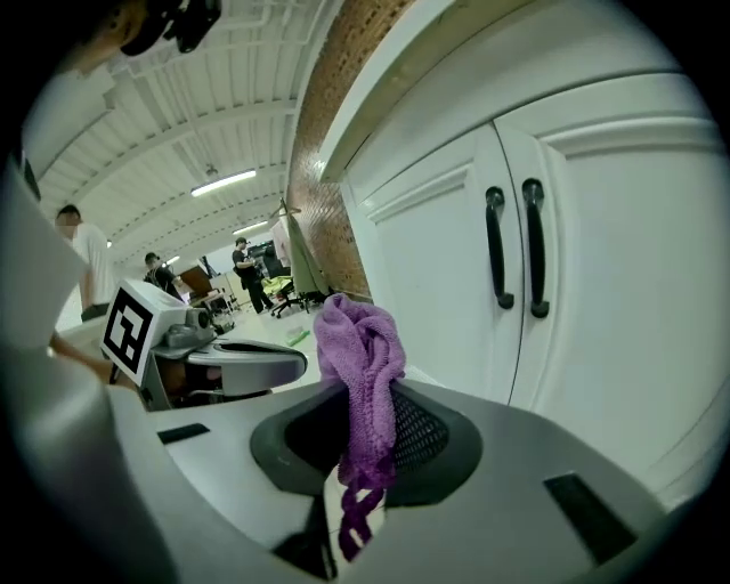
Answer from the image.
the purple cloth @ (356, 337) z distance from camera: 0.103 m
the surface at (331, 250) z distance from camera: 2.069 m
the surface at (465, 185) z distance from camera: 0.149 m
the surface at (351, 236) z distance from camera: 1.439 m
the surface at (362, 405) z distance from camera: 0.088 m
